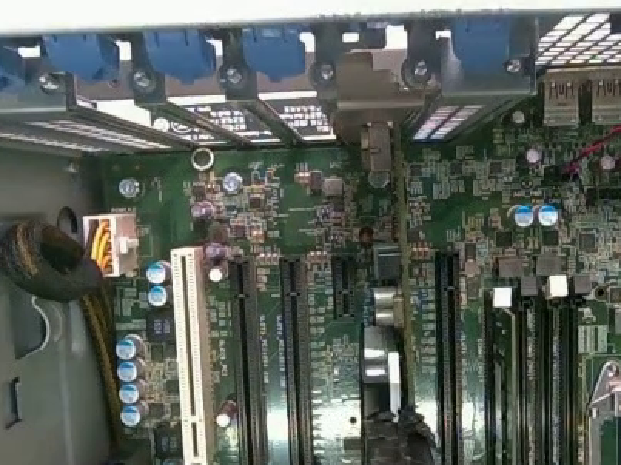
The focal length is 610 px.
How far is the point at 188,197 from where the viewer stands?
24.9cm

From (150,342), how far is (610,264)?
0.189m

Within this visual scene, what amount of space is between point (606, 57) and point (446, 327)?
11.5 centimetres

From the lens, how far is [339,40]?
0.133m

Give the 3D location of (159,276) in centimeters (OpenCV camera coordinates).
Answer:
(-5.9, 1.7, 24.4)

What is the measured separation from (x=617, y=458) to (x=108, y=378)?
21.2cm

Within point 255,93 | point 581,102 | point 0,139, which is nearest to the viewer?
point 255,93

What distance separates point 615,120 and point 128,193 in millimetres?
190

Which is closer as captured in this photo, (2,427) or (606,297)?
(2,427)

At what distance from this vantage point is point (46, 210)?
0.731 feet

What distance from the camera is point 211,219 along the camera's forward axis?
0.248 m

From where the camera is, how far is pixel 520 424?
0.239 meters

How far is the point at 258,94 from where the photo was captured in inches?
5.41

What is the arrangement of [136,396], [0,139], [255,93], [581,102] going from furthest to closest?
[136,396] > [581,102] > [0,139] > [255,93]

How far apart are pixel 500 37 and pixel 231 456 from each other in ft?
0.653

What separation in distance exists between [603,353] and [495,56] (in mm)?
164

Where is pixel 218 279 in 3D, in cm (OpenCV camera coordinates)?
(-3.5, 1.8, 23.8)

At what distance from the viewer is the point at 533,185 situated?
236 millimetres

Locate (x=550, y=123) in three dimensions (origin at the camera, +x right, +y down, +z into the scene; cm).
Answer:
(9.0, -4.1, 22.0)

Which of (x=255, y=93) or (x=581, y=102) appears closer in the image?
(x=255, y=93)

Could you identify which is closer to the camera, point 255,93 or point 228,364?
point 255,93

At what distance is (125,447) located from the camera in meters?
0.248

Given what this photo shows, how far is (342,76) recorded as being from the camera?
13.6 cm
